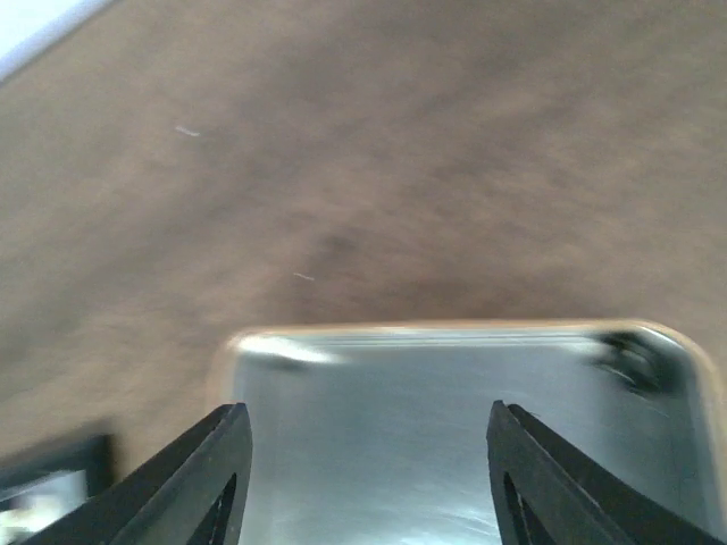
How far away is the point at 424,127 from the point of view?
0.258 metres

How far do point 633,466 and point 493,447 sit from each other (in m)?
0.137

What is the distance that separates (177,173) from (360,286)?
152 mm

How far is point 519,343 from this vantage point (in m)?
0.212

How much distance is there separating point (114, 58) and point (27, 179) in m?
0.114

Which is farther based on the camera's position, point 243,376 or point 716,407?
point 243,376

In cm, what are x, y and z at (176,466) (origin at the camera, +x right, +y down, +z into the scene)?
(-2.8, 2.9, 6.6)

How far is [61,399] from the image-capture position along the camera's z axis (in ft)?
0.886

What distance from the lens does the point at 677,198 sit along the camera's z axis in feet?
0.701

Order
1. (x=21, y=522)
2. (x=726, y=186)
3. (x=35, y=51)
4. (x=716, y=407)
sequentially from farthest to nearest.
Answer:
(x=35, y=51) → (x=21, y=522) → (x=726, y=186) → (x=716, y=407)

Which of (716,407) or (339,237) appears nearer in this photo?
(716,407)

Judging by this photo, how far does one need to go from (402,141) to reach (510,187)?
6.8cm

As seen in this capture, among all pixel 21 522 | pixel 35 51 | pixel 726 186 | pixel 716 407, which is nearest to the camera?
pixel 716 407

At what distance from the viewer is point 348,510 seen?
0.213 metres

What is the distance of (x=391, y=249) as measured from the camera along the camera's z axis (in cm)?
24.3

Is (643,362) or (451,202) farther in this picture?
(451,202)

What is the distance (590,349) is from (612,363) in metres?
0.011

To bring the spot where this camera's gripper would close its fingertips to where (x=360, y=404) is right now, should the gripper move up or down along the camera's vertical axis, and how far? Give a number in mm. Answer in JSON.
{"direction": "down", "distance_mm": 33}

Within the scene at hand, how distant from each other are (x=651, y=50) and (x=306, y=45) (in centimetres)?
20.5

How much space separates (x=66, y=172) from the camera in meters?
0.321

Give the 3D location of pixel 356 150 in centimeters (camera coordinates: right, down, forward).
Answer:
(-0.3, -7.3, 26.5)

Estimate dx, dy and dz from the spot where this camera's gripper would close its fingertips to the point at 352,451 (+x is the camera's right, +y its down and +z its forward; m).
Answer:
(-0.006, 0.055, 0.125)

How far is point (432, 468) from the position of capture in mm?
209

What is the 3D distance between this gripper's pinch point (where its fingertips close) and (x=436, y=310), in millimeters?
139

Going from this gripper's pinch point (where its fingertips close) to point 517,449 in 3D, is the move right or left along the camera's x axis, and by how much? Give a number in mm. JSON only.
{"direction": "right", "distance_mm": 27}

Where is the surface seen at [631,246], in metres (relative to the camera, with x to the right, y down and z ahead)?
(0.131, -0.012, 0.213)

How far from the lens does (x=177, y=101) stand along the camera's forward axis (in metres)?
0.313
